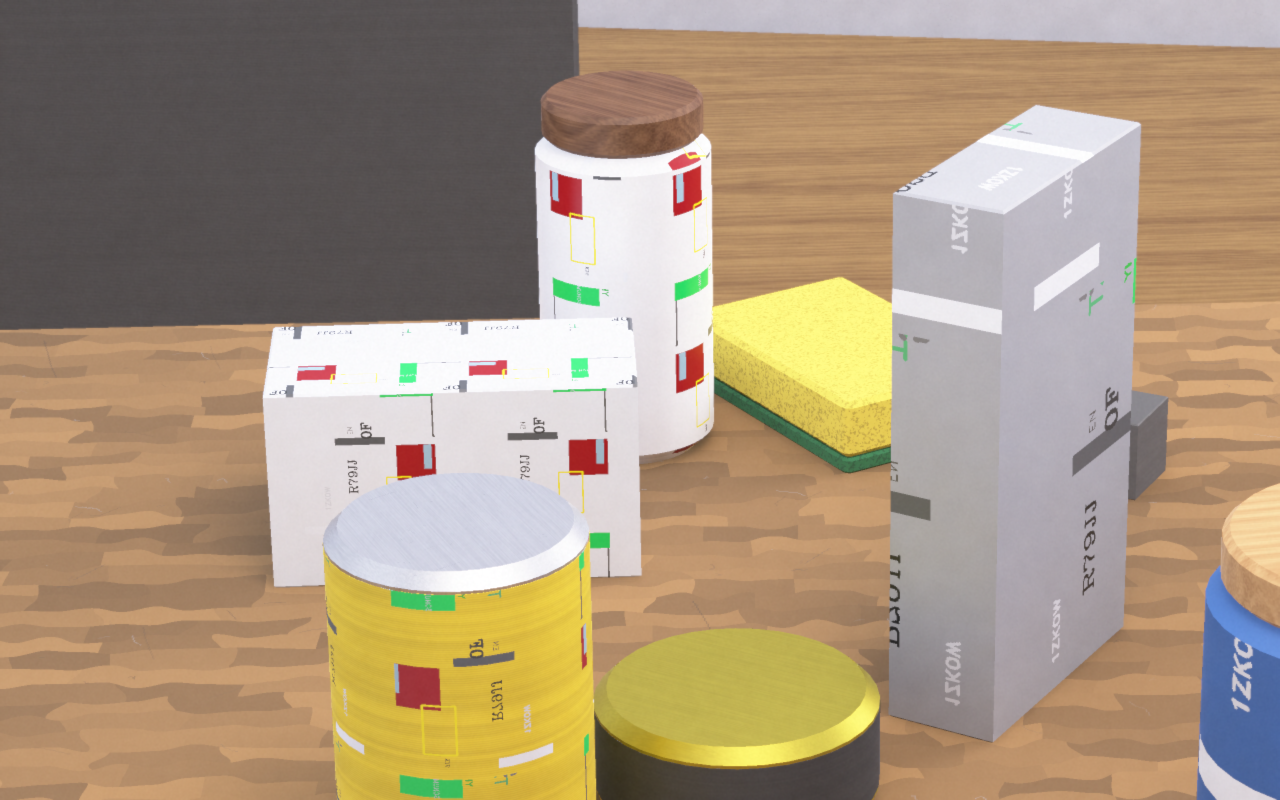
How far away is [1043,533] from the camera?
1.157 m

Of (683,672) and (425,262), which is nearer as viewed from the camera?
(683,672)

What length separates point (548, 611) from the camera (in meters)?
1.031

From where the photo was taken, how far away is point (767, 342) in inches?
54.69

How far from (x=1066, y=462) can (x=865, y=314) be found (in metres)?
0.260

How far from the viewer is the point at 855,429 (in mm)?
1339

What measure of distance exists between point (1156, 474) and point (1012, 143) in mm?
228

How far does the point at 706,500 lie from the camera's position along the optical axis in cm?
132.7

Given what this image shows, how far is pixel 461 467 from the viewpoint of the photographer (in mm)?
1252

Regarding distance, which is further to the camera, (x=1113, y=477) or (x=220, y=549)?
(x=220, y=549)

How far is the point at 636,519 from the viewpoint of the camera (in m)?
1.261

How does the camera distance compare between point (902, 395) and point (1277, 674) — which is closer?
point (1277, 674)

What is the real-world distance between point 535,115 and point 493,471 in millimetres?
1401

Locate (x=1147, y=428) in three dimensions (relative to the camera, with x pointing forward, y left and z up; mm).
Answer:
(1318, -177, -10)

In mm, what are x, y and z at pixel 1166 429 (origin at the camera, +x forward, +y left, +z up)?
(1336, -186, -10)

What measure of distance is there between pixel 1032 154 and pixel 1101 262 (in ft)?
0.146

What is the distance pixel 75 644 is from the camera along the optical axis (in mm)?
1231
